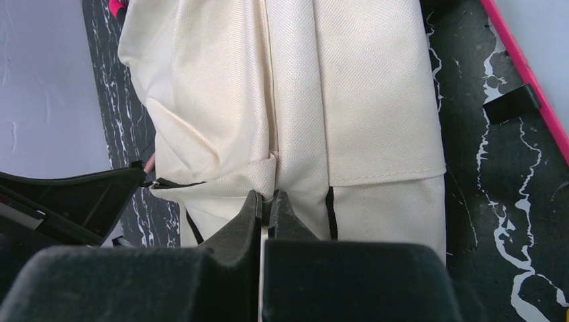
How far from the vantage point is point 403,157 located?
0.492 ft

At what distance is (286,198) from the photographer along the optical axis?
0.425ft

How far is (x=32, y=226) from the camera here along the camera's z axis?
0.724 ft

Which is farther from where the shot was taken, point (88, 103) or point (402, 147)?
point (88, 103)

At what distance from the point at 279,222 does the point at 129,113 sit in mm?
528

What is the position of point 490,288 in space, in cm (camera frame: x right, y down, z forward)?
(13.8, 8.4, 19.3)

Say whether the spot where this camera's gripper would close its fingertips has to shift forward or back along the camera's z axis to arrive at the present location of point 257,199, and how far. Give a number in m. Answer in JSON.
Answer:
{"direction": "back", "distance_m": 0.020}

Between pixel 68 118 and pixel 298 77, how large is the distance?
67.9cm

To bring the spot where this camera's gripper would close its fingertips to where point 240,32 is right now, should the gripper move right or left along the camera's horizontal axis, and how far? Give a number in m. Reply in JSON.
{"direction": "left", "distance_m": 0.019}

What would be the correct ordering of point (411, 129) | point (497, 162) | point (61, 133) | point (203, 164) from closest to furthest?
point (411, 129) < point (497, 162) < point (203, 164) < point (61, 133)

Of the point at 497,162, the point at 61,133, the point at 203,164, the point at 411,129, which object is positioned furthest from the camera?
the point at 61,133

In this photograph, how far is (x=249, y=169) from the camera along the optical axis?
15.8 centimetres

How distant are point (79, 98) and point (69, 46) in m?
0.112

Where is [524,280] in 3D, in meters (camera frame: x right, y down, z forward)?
(0.150, 0.073, 0.180)

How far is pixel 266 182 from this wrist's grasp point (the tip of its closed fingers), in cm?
1.0

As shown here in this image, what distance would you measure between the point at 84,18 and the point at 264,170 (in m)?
0.676

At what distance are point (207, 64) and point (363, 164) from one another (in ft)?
0.404

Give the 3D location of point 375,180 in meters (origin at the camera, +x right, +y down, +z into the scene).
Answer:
(0.048, 0.009, 0.154)

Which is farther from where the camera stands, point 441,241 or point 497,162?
point 497,162

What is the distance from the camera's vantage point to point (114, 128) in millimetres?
592

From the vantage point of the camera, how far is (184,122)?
22.7 cm

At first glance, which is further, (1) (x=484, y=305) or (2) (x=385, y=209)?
(1) (x=484, y=305)

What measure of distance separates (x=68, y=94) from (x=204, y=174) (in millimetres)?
607

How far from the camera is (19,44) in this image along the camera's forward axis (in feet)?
1.862

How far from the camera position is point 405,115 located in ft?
0.481

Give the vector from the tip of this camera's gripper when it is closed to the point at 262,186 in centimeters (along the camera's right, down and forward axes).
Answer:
(-0.4, -0.6, 0.6)

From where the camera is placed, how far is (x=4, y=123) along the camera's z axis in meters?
0.555
